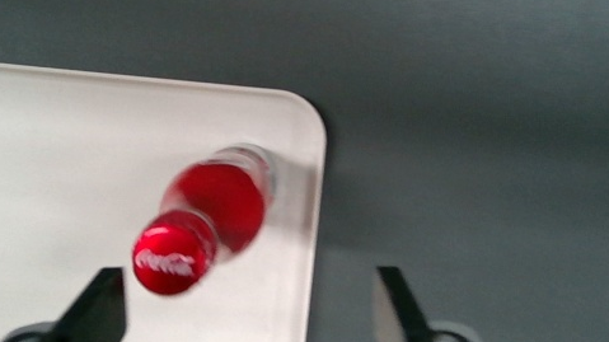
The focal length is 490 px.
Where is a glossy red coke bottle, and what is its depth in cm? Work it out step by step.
Position in the image: (216, 201)
Endpoints: (175, 178), (229, 254)
Size in pixels = sqrt((229 - 175)^2 + (254 - 178)^2) = 93 px
True size: about 4.4 cm
Distance from the camera = focal length * true size / size in pixels = 490 * 4.4 / 93 = 23.2 cm
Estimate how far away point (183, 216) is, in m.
0.180
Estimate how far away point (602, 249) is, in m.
0.341
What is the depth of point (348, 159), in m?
0.349
